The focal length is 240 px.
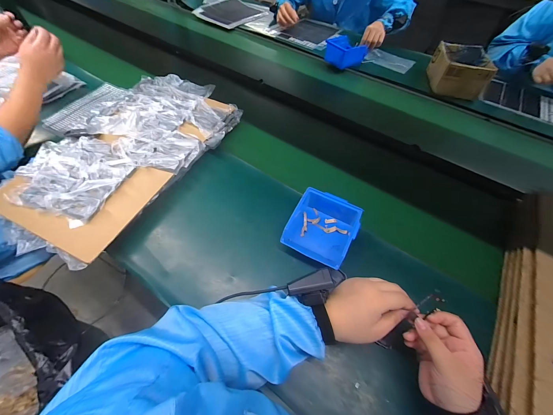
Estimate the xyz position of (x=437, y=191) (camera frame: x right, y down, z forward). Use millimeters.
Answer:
(580, -56, 863)

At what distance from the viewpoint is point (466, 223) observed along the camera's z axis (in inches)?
32.11

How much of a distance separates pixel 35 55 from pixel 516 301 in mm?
1144

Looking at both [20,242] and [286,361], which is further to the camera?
[20,242]

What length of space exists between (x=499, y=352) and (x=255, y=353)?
39.2 centimetres

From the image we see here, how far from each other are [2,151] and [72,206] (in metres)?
0.255

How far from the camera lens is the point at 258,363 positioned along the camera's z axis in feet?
1.090

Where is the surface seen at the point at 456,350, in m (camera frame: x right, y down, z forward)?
(0.248, 0.197, 0.330)

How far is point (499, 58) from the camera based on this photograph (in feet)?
3.346

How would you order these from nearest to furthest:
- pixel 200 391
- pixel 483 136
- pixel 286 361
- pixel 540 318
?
pixel 200 391 < pixel 286 361 < pixel 540 318 < pixel 483 136

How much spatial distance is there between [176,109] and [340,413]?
0.742 m

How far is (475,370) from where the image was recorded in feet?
0.976

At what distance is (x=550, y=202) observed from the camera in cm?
48.3

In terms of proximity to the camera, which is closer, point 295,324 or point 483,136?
point 295,324

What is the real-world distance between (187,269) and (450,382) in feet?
1.477

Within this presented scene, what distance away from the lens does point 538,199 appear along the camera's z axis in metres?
0.523

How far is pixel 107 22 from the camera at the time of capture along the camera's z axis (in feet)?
4.001

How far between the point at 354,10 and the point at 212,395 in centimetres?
151.4

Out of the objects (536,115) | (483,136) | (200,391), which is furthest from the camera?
(536,115)

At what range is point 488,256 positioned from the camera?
505 mm

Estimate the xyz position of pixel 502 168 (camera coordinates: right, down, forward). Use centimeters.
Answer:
(62.8, -10.9, 66.5)

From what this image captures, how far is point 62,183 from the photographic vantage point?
1.666 feet

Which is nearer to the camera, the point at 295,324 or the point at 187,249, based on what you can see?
the point at 295,324
